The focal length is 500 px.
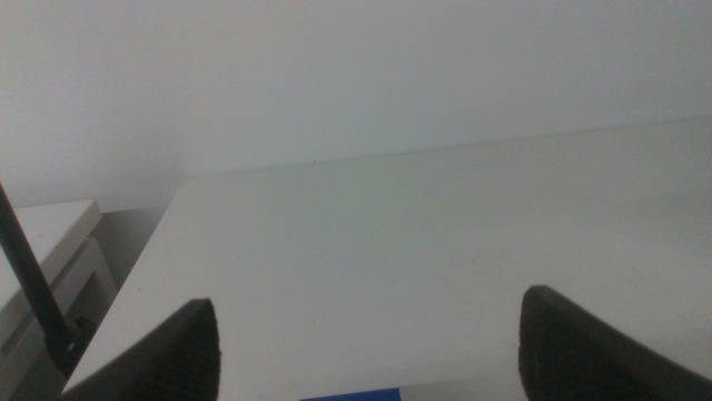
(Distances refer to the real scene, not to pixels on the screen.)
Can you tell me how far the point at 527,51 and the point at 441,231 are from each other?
0.258 metres

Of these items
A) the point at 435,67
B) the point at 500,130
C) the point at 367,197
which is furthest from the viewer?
the point at 500,130

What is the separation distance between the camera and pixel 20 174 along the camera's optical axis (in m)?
0.653

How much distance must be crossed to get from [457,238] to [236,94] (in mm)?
323

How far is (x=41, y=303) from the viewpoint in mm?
468

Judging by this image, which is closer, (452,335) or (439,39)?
(452,335)

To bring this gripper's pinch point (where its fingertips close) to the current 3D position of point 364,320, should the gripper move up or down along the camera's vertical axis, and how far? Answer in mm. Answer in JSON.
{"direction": "down", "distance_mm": 60}

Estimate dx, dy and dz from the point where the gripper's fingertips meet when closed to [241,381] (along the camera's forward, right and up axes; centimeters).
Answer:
(22.3, -8.5, -9.2)

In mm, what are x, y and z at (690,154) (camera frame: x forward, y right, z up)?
(553, 360, 54)

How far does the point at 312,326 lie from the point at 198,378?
282 millimetres

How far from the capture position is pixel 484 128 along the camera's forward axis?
632 millimetres

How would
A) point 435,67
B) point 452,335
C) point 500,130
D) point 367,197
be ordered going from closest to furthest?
point 452,335 < point 367,197 < point 435,67 < point 500,130

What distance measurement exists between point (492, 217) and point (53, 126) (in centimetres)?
53.4

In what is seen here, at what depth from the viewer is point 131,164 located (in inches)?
25.52

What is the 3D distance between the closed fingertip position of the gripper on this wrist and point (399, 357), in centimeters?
23.7

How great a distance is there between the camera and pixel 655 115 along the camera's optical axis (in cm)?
62.7

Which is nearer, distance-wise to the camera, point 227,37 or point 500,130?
point 227,37

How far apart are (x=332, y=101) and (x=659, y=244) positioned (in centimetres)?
37.6

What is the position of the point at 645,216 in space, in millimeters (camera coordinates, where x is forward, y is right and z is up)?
(456, 256, -12)

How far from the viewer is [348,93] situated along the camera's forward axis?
607 millimetres

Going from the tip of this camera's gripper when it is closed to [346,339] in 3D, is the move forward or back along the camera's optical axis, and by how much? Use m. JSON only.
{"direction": "forward", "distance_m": 0.246}

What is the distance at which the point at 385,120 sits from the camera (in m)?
0.624

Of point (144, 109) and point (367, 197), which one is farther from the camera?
point (144, 109)

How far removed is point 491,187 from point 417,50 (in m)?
0.181

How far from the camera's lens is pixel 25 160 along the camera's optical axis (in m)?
0.644

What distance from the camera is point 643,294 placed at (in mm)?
367

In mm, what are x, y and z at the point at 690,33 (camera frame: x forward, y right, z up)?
(579, 378, 194)
